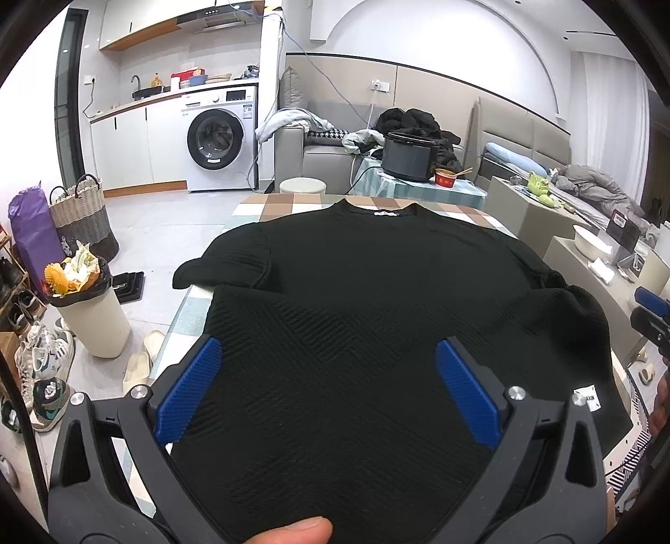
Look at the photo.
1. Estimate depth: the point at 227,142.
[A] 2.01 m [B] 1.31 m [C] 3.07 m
[A] 2.01 m
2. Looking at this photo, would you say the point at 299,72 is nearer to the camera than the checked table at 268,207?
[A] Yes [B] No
[B] No
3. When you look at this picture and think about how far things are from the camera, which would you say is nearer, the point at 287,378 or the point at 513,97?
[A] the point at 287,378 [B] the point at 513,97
[A] the point at 287,378
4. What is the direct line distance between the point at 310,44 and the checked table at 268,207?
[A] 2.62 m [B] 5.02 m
[A] 2.62 m
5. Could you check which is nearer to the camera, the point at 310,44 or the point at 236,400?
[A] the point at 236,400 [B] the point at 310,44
[A] the point at 236,400
